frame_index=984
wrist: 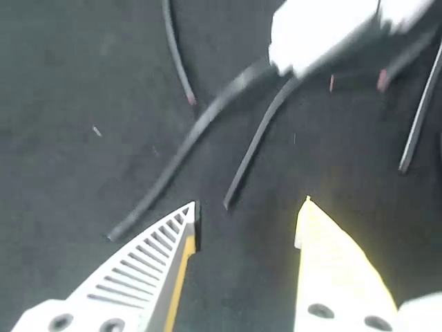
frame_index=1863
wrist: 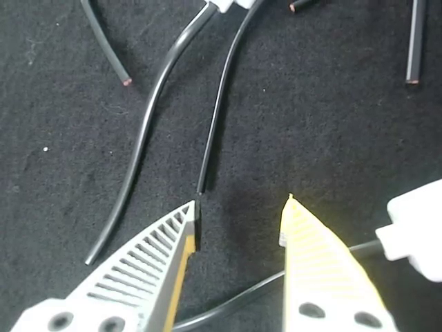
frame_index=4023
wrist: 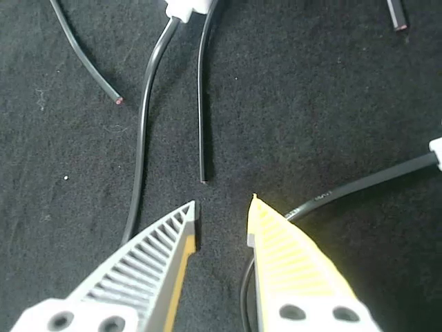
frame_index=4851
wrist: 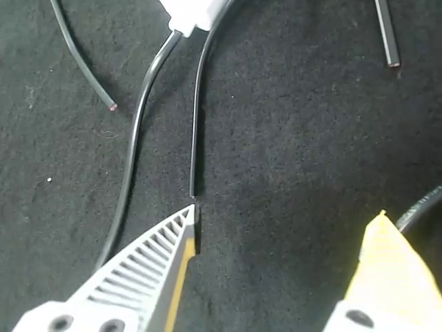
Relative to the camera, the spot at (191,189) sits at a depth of 14.9 cm.
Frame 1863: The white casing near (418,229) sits 10.6 cm from the camera.
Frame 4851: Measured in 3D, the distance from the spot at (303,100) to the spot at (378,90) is 3.0 cm.
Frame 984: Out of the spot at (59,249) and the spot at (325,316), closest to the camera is the spot at (325,316).
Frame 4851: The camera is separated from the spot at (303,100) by 14.0 cm.
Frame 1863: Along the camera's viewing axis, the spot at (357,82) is 12.3 cm out.
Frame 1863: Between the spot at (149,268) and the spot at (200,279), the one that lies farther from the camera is the spot at (200,279).
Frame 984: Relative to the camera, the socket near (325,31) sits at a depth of 16.4 cm.
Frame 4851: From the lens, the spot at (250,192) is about 14.3 cm away.
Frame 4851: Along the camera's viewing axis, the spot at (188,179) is 15.2 cm out.
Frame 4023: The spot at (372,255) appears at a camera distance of 12.7 cm.
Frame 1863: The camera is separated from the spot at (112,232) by 14.5 cm.
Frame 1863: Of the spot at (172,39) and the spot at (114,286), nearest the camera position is the spot at (114,286).
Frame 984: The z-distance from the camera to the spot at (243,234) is 17.2 cm.
